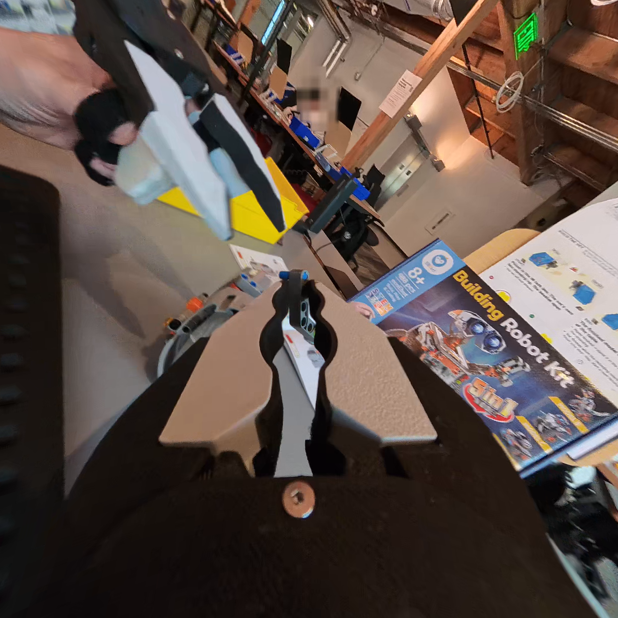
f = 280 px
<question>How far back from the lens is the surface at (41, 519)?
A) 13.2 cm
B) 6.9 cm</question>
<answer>A</answer>
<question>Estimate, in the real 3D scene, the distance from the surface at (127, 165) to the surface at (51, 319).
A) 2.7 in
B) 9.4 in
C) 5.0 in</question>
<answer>C</answer>
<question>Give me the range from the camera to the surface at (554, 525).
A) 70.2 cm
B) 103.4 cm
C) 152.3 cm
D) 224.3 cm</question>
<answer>C</answer>
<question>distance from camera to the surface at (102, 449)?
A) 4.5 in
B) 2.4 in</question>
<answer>B</answer>
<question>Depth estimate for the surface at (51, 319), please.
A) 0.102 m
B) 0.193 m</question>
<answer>B</answer>
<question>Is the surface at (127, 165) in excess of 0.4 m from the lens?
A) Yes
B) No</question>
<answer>B</answer>
